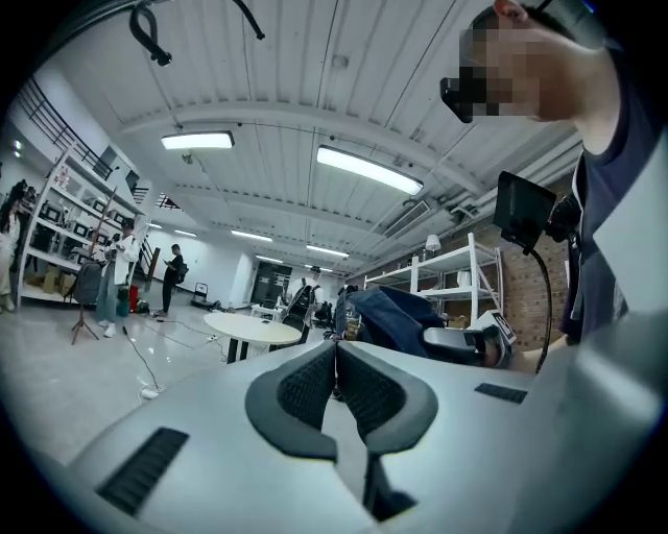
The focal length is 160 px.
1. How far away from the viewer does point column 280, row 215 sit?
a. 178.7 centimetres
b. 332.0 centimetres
b
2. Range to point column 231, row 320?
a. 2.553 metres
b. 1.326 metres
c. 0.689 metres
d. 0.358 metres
b
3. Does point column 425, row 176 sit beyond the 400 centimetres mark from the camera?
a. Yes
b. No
b
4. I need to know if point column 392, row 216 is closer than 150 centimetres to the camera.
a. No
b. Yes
a
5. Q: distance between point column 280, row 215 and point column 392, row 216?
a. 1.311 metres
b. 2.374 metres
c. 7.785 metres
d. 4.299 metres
b
